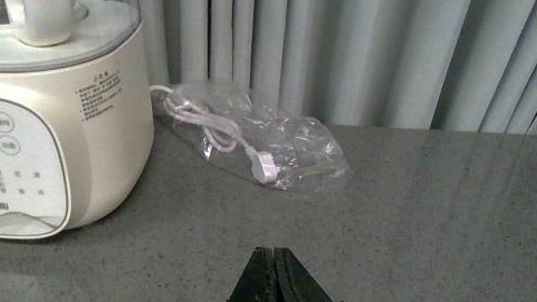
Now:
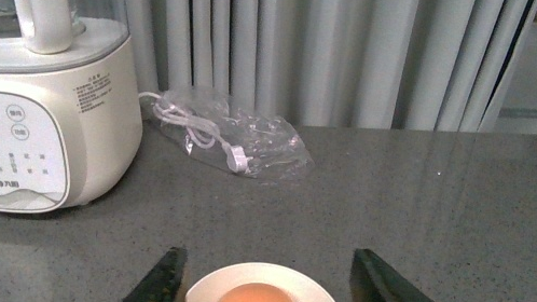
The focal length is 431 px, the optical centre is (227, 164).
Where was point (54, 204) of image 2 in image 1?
[52, 229]
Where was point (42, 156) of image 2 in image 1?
[37, 175]
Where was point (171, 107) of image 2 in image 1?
[185, 103]
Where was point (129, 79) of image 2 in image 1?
[141, 75]
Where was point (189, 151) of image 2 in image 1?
[207, 156]
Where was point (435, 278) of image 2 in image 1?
out of view
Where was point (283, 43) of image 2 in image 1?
[314, 31]
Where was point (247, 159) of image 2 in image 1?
[277, 169]
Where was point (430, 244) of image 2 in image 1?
[501, 278]
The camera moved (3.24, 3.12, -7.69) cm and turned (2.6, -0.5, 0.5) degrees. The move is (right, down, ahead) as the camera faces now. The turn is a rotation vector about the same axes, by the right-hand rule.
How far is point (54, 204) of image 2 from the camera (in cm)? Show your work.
Match in image 1: (52, 229)
Lens distortion: small
Without the rotation = (52, 229) rotated by (-2.6, 0.5, -0.5) degrees = (56, 250)
Shift in y = 250 - 204 = 46 px
Pixels from centre = 250 - 164 = 86 px
Depth = (focal length * move down - pixels from centre * move ahead) / shift = (431 * 3.12 - 86 * (-7.69)) / 46 = (1344.72 - (-661.34)) / 46 = 2006.06 / 46 = 43.6 cm
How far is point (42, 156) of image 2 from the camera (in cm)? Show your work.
Match in image 1: (37, 175)
Lens distortion: small
Without the rotation = (37, 175) rotated by (-2.6, 0.5, -0.5) degrees = (41, 196)
Shift in y = 196 - 156 = 40 px
Pixels from centre = 196 - 164 = 32 px
Depth = (focal length * move down - pixels from centre * move ahead) / shift = (431 * 3.12 - 32 * (-7.69)) / 40 = (1344.72 - (-246.08)) / 40 = 1590.8 / 40 = 39.8 cm
